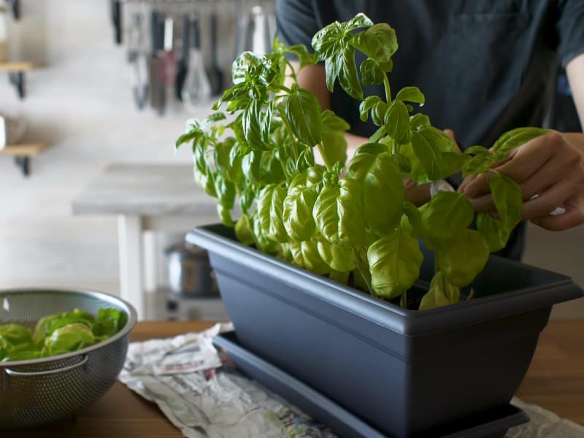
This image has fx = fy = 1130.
[INFO] the plant foliage cluster at (352,192) breadth: 38cm.
[INFO] depth at the plant foliage cluster at (352,192): 132cm.
[INFO] length estimate for the hanging kitchen utensil at (157,63): 27cm.
